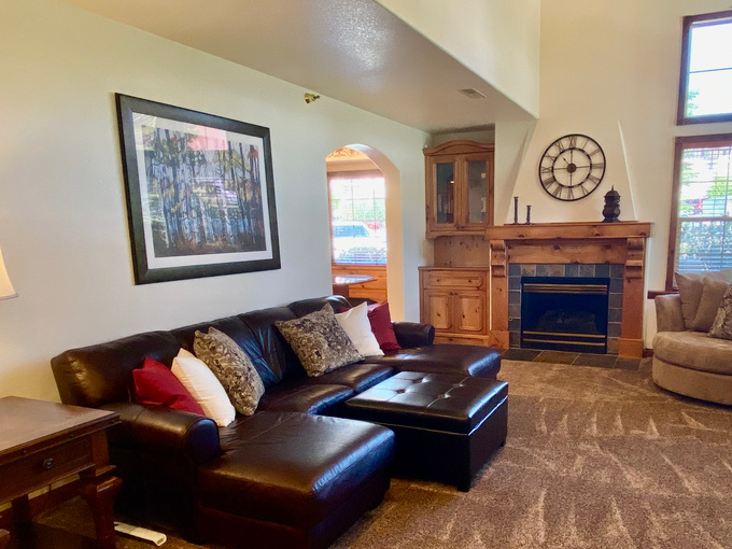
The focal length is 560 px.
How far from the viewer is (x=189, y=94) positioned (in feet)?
12.2

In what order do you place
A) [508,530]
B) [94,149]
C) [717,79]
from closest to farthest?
[508,530] → [94,149] → [717,79]

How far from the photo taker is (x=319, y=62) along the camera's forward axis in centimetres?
391

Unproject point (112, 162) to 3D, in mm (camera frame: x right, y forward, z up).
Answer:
(-1336, 3261, 585)

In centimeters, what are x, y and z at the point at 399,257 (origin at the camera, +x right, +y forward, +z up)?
(40, 633, 17)

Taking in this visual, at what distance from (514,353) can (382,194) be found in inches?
134

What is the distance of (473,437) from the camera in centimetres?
284

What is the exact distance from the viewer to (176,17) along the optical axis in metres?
3.19

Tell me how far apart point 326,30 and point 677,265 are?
4.19m

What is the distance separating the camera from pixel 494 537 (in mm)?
2354

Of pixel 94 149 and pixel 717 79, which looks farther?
pixel 717 79

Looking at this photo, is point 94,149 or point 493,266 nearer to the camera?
point 94,149

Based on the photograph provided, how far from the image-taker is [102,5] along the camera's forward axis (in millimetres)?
3061

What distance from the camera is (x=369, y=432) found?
103 inches

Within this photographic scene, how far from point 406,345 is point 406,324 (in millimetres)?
182

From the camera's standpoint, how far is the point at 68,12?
3.08 metres

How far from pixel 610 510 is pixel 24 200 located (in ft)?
10.3

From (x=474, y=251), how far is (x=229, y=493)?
16.6 ft

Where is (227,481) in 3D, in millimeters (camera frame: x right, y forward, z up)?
(-564, 2323, -861)

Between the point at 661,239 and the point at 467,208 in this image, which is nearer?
the point at 661,239

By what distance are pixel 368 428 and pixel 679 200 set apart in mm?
4417

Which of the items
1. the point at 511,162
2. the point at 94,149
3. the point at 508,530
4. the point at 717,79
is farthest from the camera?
the point at 511,162

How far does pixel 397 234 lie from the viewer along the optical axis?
20.7 ft
